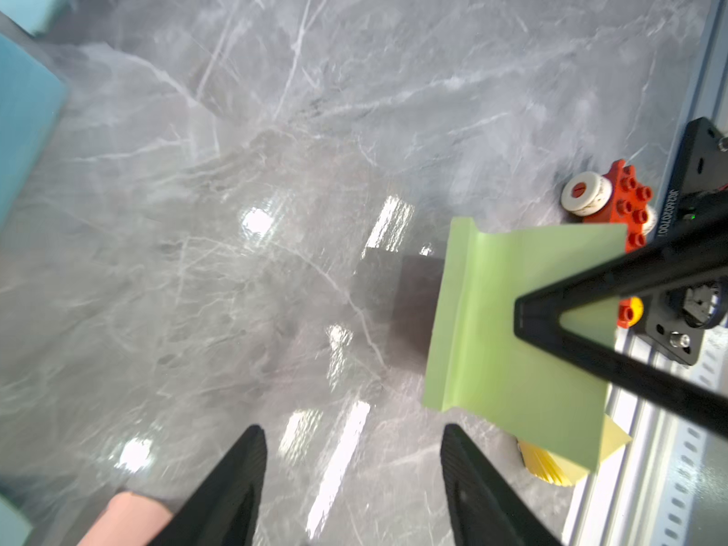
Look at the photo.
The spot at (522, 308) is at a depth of 0.120m.
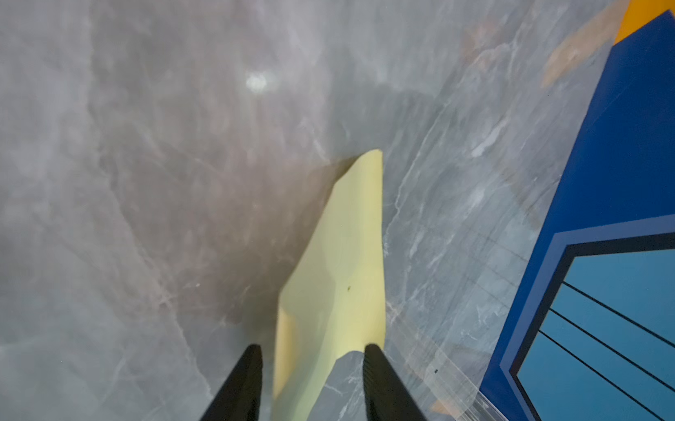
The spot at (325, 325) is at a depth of 0.126m.
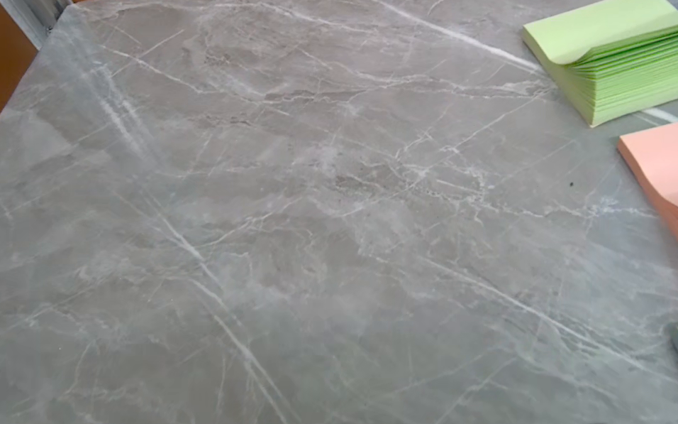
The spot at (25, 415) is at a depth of 0.214m.
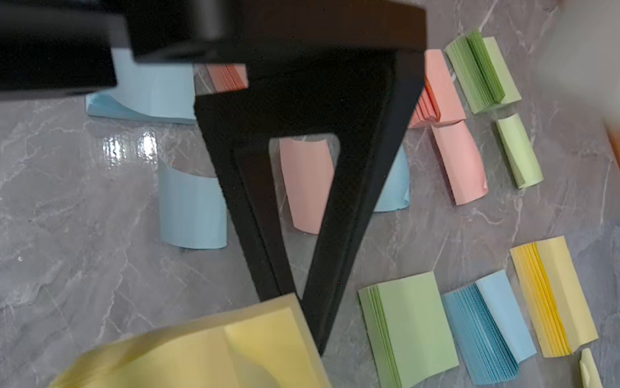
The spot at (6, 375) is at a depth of 0.238m.
